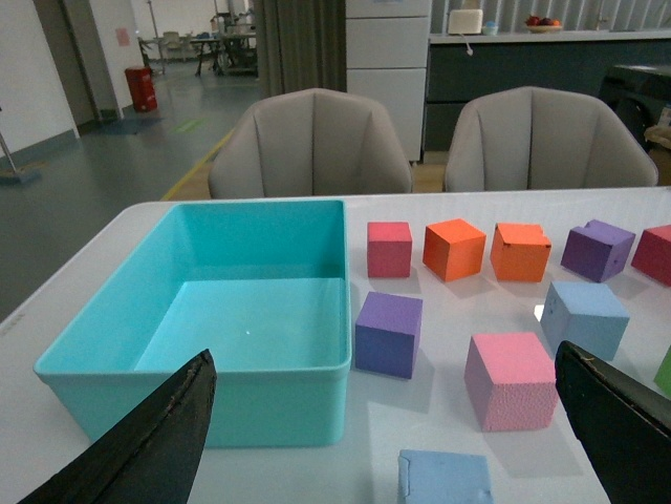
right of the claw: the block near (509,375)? Yes
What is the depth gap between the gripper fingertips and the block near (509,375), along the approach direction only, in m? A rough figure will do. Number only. 0.17
